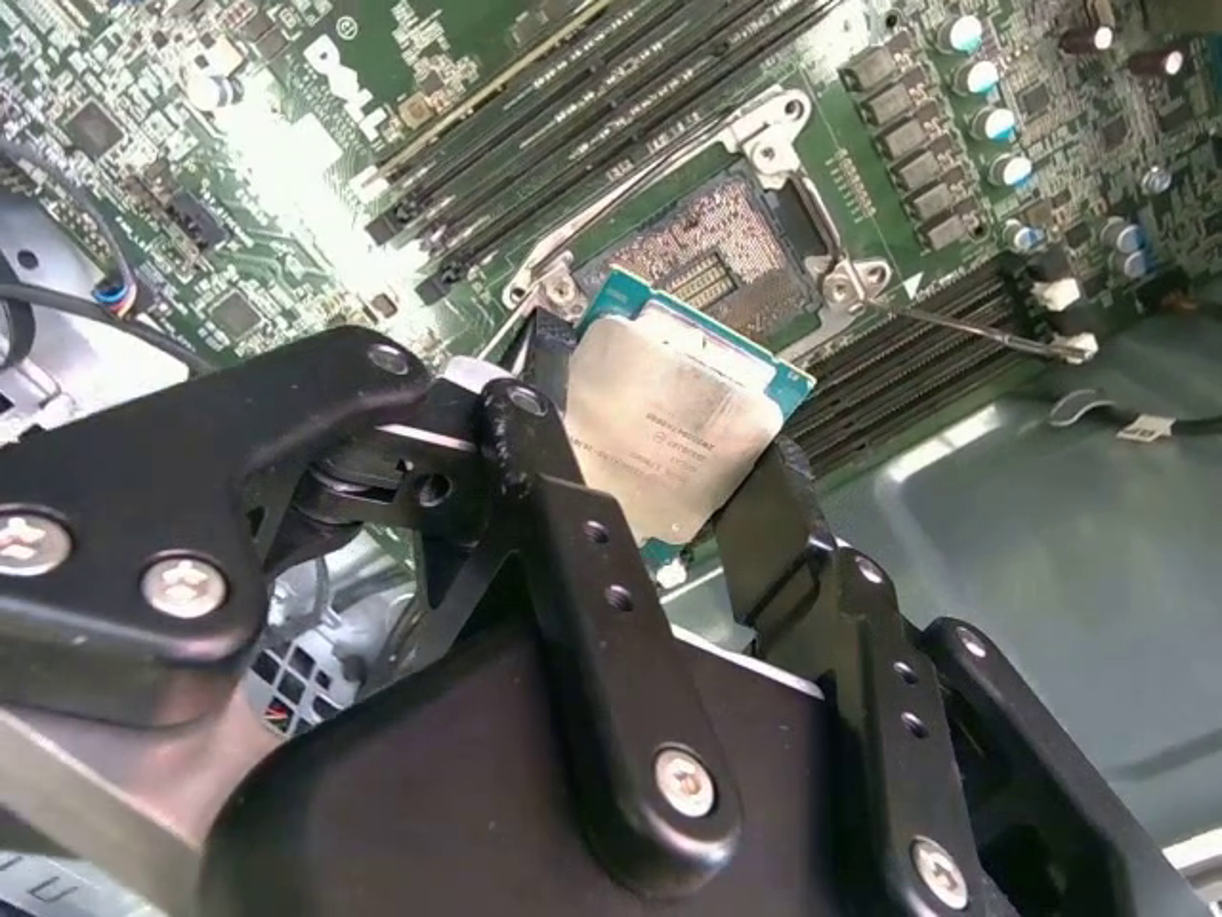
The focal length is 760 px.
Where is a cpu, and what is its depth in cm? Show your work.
Position in the image: (669, 409)
Edge pixels: (567, 372), (744, 478)
Apparent size = sqrt((744 - 567)^2 + (478 - 372)^2) = 206 px
True size ≈ 4.1 cm
Distance from the camera = focal length * true size / apparent size = 760 * 4.1 / 206 = 15.1 cm
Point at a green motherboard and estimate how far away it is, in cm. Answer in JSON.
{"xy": [289, 94], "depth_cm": 20.2}
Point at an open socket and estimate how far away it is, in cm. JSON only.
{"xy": [736, 239], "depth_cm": 22.3}
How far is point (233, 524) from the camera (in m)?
0.071
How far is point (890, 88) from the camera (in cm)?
20.3
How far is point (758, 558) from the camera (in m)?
0.139
